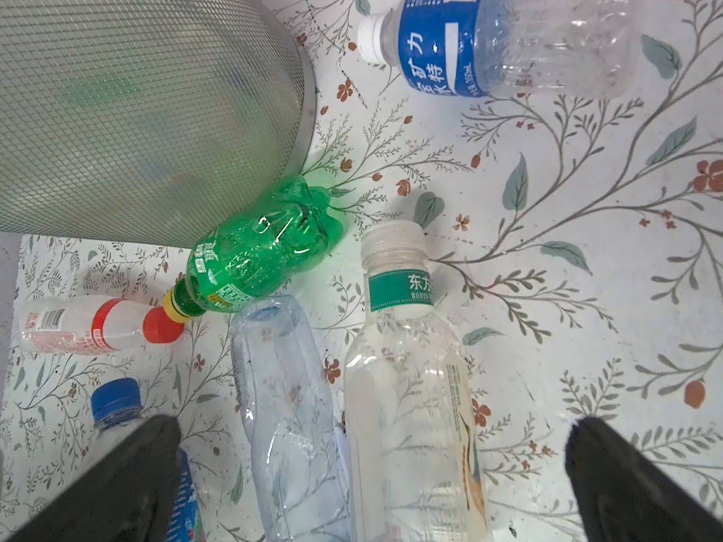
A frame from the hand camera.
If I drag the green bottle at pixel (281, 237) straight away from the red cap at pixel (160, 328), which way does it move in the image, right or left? Right.
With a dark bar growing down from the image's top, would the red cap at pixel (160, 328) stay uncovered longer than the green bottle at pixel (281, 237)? Yes.
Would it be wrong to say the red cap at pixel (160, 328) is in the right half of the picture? Yes.
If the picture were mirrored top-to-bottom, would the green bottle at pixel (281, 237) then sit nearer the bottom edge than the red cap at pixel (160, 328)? Yes.
